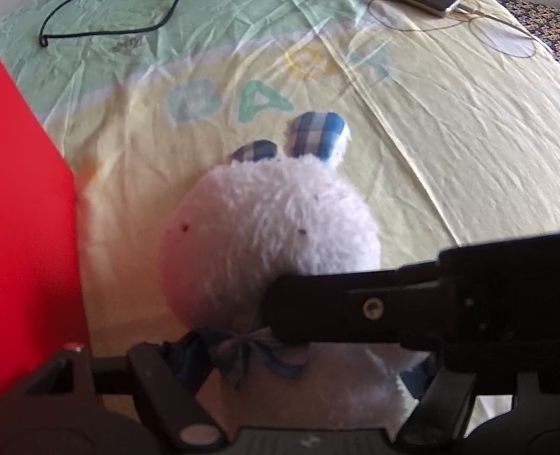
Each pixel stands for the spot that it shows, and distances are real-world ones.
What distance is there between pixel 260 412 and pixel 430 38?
0.950 ft

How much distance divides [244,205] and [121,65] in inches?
9.49

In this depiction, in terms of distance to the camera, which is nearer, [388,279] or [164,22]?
[388,279]

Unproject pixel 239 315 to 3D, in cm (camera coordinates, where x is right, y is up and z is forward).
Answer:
(-1.1, -2.4, 10.3)

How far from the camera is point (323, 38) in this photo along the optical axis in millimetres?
264

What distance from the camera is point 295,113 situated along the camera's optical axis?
0.227m

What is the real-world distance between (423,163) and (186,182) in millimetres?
135

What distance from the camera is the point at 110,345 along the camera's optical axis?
166mm

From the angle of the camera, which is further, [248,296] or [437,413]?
[248,296]

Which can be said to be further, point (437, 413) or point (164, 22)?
point (164, 22)

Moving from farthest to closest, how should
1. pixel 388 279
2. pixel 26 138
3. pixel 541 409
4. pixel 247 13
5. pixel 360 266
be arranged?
pixel 247 13
pixel 26 138
pixel 360 266
pixel 388 279
pixel 541 409

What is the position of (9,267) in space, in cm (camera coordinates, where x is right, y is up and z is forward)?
(-10.5, -1.5, 11.9)

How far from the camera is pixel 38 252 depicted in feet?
0.480

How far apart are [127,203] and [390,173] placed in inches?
5.87

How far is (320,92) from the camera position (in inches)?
9.26

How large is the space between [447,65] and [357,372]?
0.794 ft

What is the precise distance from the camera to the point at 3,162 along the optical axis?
130 millimetres

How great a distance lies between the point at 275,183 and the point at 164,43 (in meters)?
0.241

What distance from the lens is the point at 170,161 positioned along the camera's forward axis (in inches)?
8.51

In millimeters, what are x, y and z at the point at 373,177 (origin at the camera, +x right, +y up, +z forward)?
(51, 28, 202)

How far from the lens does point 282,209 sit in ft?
0.330

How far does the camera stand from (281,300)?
0.314ft

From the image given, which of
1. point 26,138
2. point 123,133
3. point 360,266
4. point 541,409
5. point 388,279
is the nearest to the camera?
point 541,409
